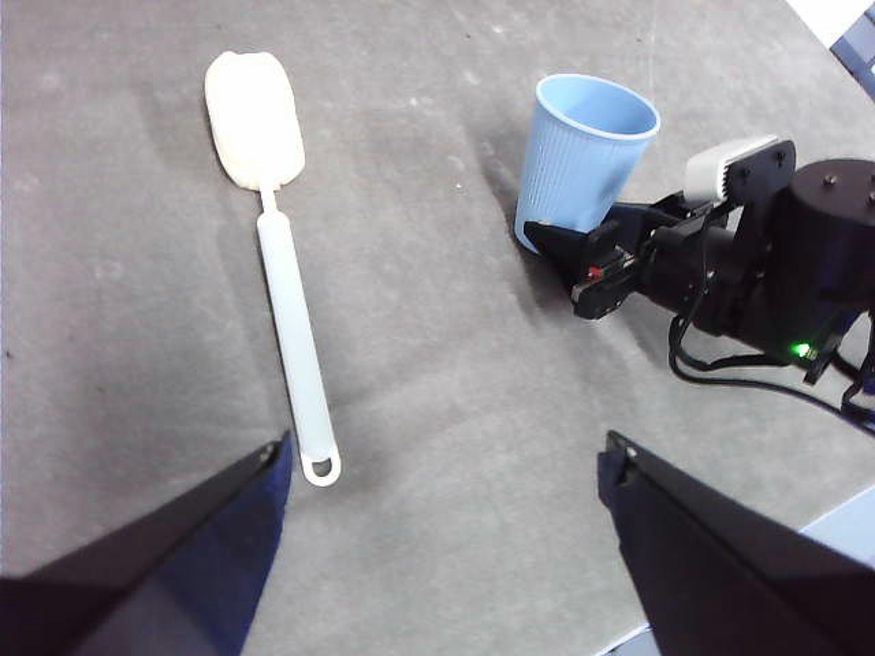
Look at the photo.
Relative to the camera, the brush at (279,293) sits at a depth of thirty-six centimetres.
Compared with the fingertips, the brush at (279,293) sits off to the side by ten centimetres to the left.
